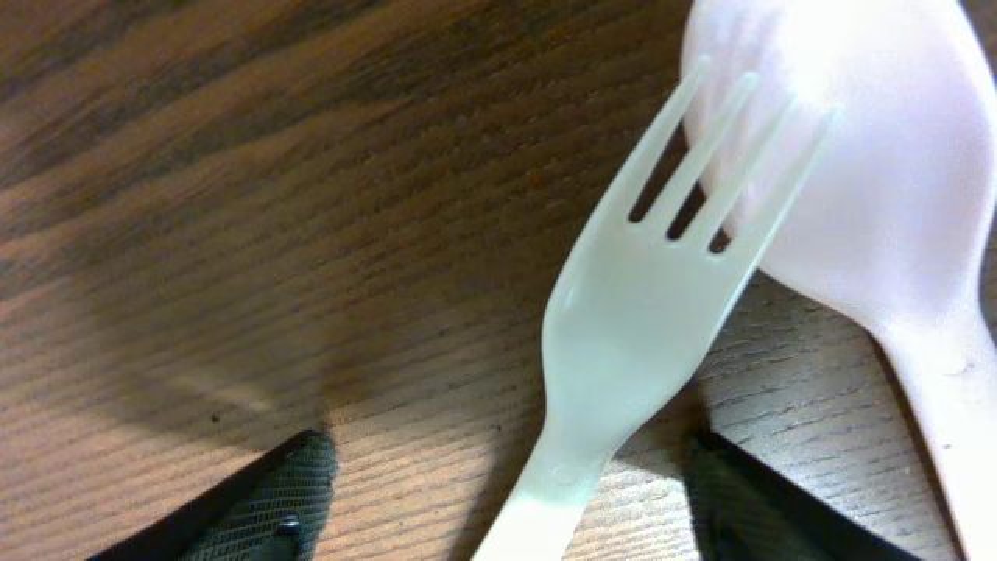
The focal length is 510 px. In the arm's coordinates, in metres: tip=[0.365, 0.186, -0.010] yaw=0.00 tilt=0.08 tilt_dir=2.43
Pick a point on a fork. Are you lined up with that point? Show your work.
Fork: pixel (645, 293)
Spot straight below the gripper: (498, 450)
Error right in the image ~ 0.023 m
Error up in the image ~ 0.035 m
Image right, in the arm's axes = (cos(yaw), sin(yaw)) = (cos(0.00), sin(0.00)) = (1.000, 0.000)
Image up, in the arm's axes = (-sin(yaw), cos(yaw)) = (0.000, 1.000)
Move = error right * image right + error up * image up = 0.023 * (1.000, 0.000) + 0.035 * (0.000, 1.000) = (0.023, 0.035) m
Goal = tip + move = (0.365, 0.186) + (0.023, 0.035) = (0.388, 0.221) m
Length of the move = sqrt(0.023**2 + 0.035**2) = 0.042 m
Lined up (within 0.02 m)? 0.042 >= 0.02, so no
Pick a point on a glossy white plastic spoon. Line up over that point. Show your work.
Glossy white plastic spoon: pixel (880, 240)
Spot straight below the gripper: (498, 450)
Error right in the image ~ 0.056 m
Error up in the image ~ 0.045 m
Image right, in the arm's axes = (cos(yaw), sin(yaw)) = (cos(0.00), sin(0.00)) = (1.000, 0.000)
Image up, in the arm's axes = (-sin(yaw), cos(yaw)) = (0.000, 1.000)
Move = error right * image right + error up * image up = 0.056 * (1.000, 0.000) + 0.045 * (0.000, 1.000) = (0.056, 0.045) m
Goal = tip + move = (0.365, 0.186) + (0.056, 0.045) = (0.421, 0.231) m
Length of the move = sqrt(0.056**2 + 0.045**2) = 0.072 m
Lined up already (within 0.02 m)? 0.072 >= 0.02, so no
